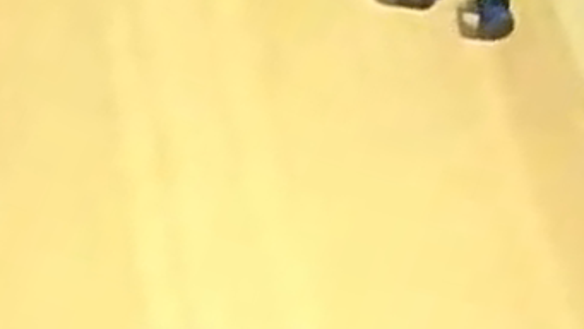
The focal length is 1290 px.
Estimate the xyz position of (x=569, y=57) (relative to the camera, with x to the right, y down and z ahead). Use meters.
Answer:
(0.069, -0.027, 0.317)

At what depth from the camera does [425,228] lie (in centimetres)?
32.2

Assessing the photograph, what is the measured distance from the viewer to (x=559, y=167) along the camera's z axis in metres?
0.309

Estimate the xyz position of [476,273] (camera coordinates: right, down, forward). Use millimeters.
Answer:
(45, 27, 313)

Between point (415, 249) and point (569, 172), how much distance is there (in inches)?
1.71

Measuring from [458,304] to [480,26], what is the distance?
7.1cm

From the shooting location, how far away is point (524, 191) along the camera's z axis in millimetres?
312

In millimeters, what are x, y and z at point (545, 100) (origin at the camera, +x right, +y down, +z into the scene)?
(63, -16, 316)

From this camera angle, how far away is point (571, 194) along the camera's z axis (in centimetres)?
30.4

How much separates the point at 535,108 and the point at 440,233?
3.9 cm

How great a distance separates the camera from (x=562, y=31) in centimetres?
32.1

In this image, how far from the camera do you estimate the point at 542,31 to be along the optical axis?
32.1 cm

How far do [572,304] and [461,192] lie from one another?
42mm

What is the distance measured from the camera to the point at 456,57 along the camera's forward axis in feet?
1.077

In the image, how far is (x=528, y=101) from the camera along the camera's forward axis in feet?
1.044

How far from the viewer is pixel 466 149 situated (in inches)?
12.77
